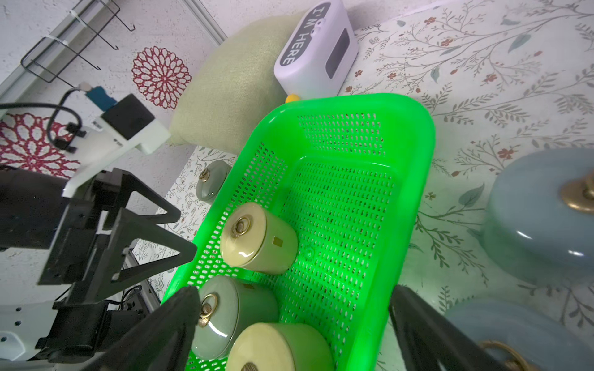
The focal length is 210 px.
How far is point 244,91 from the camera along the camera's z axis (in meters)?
0.435

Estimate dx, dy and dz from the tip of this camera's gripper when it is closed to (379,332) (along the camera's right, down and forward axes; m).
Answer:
(0.061, 0.051, 0.054)

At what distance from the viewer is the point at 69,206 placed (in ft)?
0.538

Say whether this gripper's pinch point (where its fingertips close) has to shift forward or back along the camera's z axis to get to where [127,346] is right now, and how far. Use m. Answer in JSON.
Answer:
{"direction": "back", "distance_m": 0.037}

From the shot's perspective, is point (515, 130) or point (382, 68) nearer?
point (515, 130)

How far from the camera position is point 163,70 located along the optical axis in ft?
2.142

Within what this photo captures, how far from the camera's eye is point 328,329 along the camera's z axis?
0.824 ft

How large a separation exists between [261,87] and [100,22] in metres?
0.476

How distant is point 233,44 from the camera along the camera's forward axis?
21.28 inches

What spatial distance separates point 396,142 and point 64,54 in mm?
753

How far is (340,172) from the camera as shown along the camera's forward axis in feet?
1.117

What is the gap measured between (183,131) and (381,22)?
0.547 metres

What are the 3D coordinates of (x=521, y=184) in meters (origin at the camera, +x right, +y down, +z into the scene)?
(0.176, 0.002, 0.161)

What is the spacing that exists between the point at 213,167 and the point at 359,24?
0.485 m

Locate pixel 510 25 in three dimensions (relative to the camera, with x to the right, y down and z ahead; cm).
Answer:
(31.7, -21.4, 30.3)

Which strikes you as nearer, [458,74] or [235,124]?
[458,74]

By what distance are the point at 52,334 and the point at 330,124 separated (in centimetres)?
51.2

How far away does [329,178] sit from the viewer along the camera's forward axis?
348 mm

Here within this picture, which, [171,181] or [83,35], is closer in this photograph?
[83,35]

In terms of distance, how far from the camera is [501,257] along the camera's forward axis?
186mm

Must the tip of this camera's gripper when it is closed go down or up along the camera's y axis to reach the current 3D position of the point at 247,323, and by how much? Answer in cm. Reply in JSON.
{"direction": "down", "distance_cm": 9.9}

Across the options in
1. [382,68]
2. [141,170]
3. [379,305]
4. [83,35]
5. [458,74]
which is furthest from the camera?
[141,170]

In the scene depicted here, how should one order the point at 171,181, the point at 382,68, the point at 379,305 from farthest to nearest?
1. the point at 171,181
2. the point at 382,68
3. the point at 379,305

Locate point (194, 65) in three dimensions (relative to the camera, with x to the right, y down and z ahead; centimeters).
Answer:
(-34.3, -37.3, 71.4)

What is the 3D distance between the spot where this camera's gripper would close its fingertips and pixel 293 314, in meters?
0.220

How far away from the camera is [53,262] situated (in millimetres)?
158

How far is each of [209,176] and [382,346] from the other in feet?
1.137
